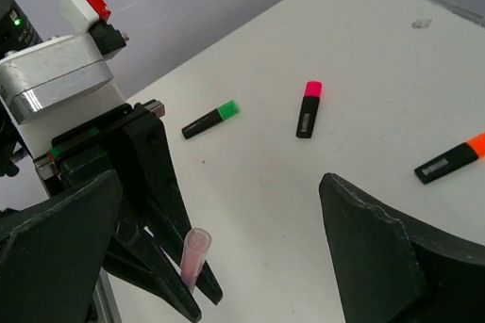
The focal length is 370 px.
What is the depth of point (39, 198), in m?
0.673
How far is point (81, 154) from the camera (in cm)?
19.3
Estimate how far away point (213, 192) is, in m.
0.564
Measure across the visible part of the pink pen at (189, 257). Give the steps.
Real size ≈ 1.3 cm
Edges: (182, 255), (203, 262)
Apparent size = √((203 − 182)² + (262 − 255)²) = 22 px
